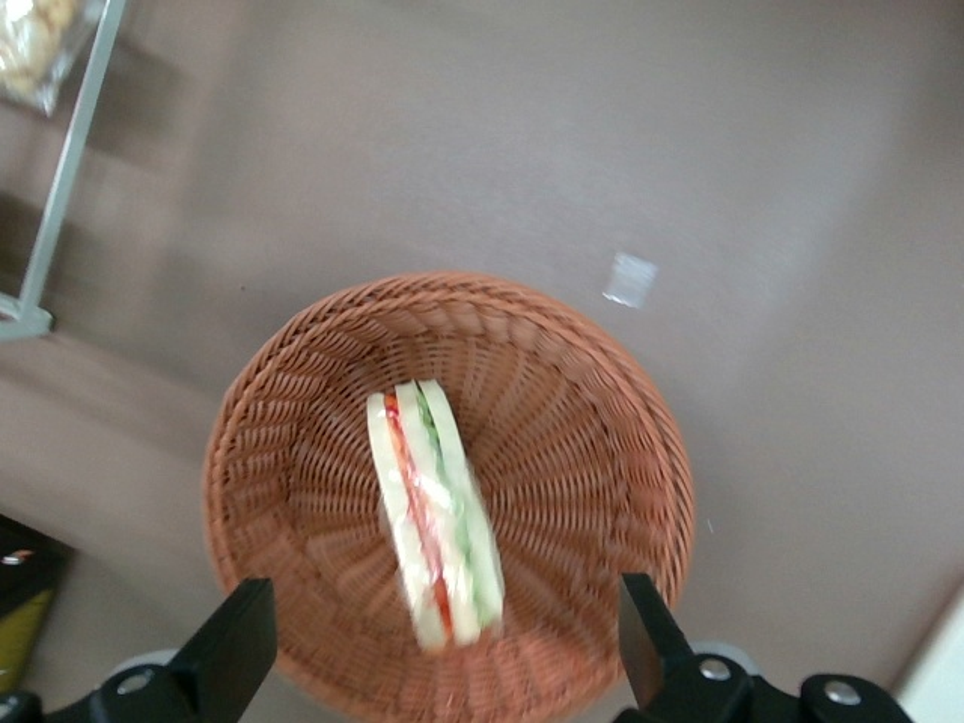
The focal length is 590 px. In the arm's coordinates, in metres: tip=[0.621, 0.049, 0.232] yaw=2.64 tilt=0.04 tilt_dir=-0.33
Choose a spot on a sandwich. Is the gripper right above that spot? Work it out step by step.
Sandwich: at (433, 512)
Going straight down, the gripper lands at: (479, 392)
Offset right in the picture ≈ -0.021 m
Offset up in the picture ≈ -0.047 m
Picture right, in the arm's axes = (cos(yaw), sin(yaw)) = (cos(2.64), sin(2.64)) = (-0.877, 0.481)
Picture up, in the arm's axes = (-sin(yaw), cos(yaw)) = (-0.481, -0.877)
Move = offset right × picture right + offset up × picture up = -0.021 × (-0.877, 0.481) + (-0.047) × (-0.481, -0.877) = (0.041, 0.031) m
Target = tip + move = (0.621, 0.049) + (0.041, 0.031) = (0.662, 0.080) m
Length of the move = √(0.041² + 0.031²) = 0.051 m
Lined up (within 0.02 m)? 0.051 ≥ 0.02, so no
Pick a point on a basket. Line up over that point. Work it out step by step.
Basket: at (603, 437)
Going straight down, the gripper lands at: (479, 392)
Offset right in the picture ≈ 0.081 m
Offset up in the picture ≈ -0.031 m
Picture right, in the arm's axes = (cos(yaw), sin(yaw)) = (cos(2.64), sin(2.64)) = (-0.877, 0.481)
Picture up, in the arm's axes = (-sin(yaw), cos(yaw)) = (-0.481, -0.877)
Move = offset right × picture right + offset up × picture up = 0.081 × (-0.877, 0.481) + (-0.031) × (-0.481, -0.877) = (-0.056, 0.066) m
Target = tip + move = (0.621, 0.049) + (-0.056, 0.066) = (0.565, 0.115) m
Length of the move = √((-0.056)² + 0.066²) = 0.087 m
Already lined up (within 0.02 m)? 0.087 ≥ 0.02, so no
